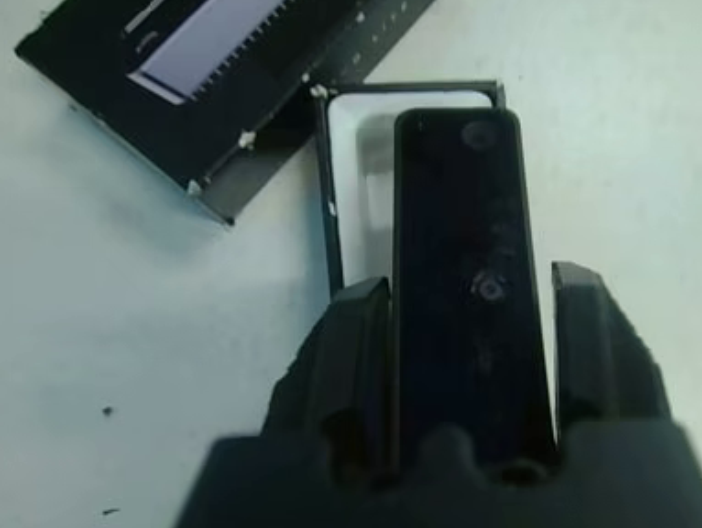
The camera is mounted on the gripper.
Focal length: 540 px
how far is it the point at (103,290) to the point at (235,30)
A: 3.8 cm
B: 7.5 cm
B
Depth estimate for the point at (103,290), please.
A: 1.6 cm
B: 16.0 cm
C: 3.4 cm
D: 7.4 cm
B
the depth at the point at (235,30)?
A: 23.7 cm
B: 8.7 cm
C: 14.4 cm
C
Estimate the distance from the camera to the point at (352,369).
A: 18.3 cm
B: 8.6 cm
B
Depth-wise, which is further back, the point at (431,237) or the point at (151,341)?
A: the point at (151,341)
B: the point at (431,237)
A
